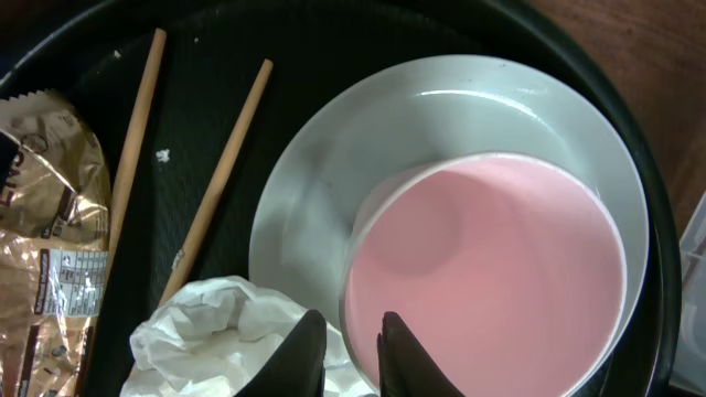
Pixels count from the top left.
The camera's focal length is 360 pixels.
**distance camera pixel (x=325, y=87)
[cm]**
16.6 centimeters

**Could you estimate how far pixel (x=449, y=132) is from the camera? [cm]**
16.6 centimeters

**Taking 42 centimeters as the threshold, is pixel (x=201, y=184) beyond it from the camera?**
no

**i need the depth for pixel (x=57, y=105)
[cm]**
14.2 centimeters

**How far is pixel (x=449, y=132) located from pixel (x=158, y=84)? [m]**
0.133 meters

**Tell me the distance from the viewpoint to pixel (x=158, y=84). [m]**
0.158 meters

